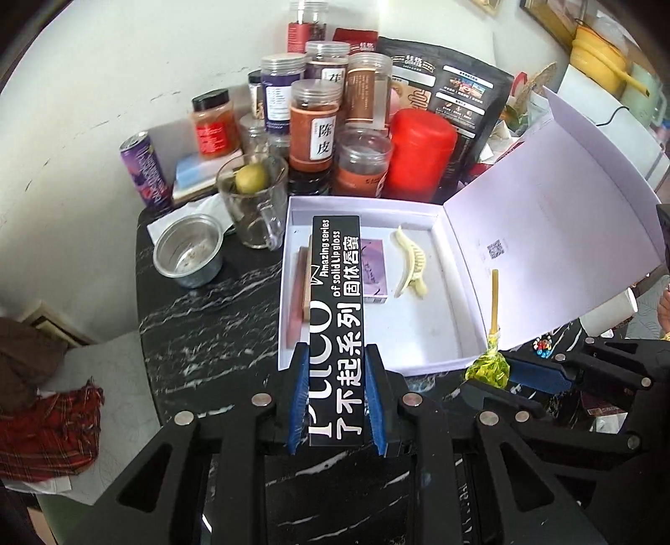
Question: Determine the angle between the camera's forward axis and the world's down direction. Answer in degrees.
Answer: 33°

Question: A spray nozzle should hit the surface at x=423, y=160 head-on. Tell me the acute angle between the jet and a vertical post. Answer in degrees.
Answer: 90°

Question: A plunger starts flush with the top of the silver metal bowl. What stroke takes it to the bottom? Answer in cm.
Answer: 5 centimeters

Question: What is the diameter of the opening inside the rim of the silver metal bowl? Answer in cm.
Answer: 9 centimeters

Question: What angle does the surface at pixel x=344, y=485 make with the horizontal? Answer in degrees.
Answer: 0°

